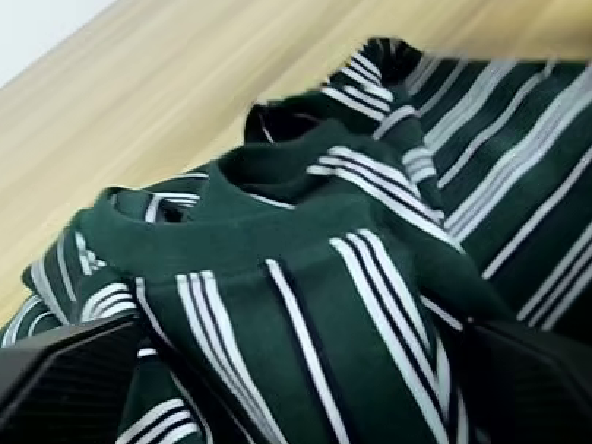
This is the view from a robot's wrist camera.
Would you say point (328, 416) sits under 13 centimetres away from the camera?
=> Yes
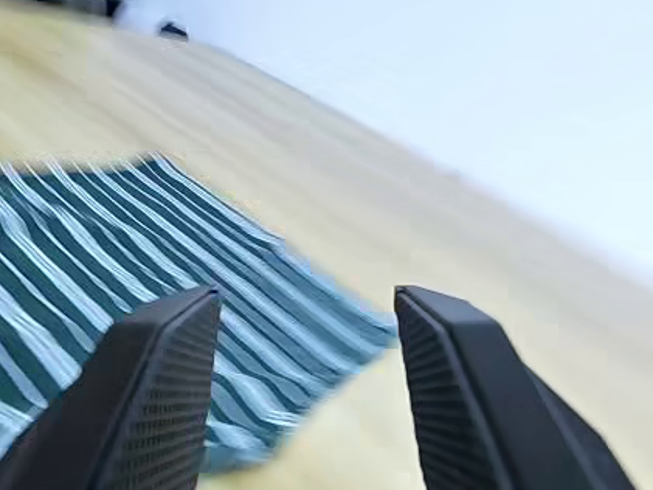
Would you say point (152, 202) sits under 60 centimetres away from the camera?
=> Yes
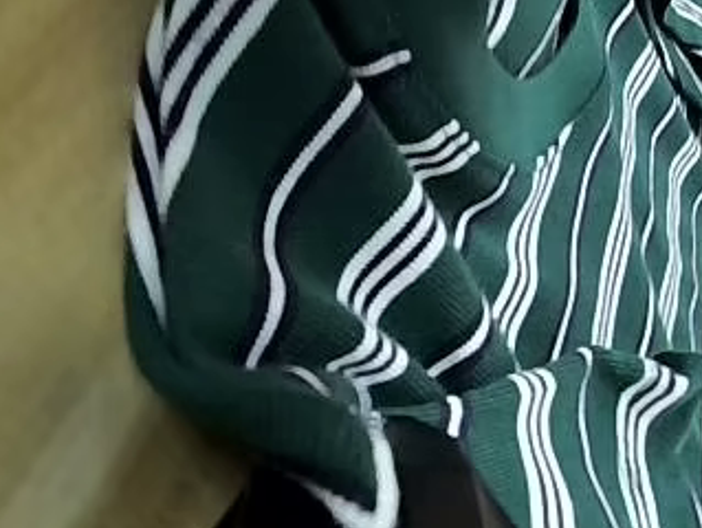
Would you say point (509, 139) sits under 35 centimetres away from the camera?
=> Yes
